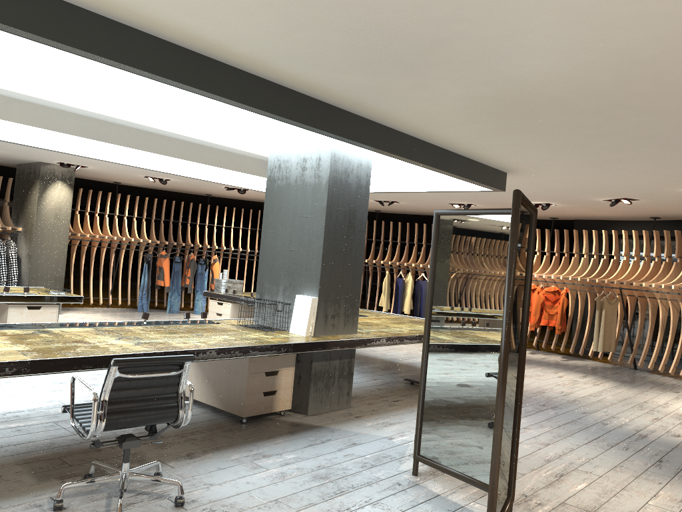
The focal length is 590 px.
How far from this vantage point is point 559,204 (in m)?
10.2

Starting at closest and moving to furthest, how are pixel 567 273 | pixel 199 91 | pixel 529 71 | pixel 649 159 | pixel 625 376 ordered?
pixel 529 71 → pixel 199 91 → pixel 649 159 → pixel 625 376 → pixel 567 273

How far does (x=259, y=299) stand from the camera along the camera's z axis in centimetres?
589

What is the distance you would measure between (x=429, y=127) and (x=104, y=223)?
956 cm

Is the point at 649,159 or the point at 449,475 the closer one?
the point at 449,475

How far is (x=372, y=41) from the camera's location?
138 inches

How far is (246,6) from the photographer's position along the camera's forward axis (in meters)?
3.16

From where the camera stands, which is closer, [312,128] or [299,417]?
[312,128]

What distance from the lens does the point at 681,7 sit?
108 inches

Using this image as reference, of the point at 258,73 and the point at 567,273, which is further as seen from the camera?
the point at 567,273

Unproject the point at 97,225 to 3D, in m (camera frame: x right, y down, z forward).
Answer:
(-5.21, -0.45, 12.65)

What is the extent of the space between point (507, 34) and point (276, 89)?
192cm

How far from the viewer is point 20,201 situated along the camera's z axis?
36.6 feet

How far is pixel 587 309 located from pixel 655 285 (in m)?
2.74

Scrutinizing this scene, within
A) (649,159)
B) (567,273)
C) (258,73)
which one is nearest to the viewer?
(258,73)

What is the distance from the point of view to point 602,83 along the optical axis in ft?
12.7

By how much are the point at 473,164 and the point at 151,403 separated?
4793 mm

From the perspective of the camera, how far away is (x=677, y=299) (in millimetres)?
9886

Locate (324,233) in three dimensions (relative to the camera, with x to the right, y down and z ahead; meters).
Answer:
(-0.15, -0.12, 5.58)

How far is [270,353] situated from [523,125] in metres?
2.90

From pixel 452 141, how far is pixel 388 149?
769 millimetres

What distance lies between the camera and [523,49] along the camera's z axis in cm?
342

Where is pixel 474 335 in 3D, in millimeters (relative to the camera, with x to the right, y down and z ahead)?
(878, 586, 3882)
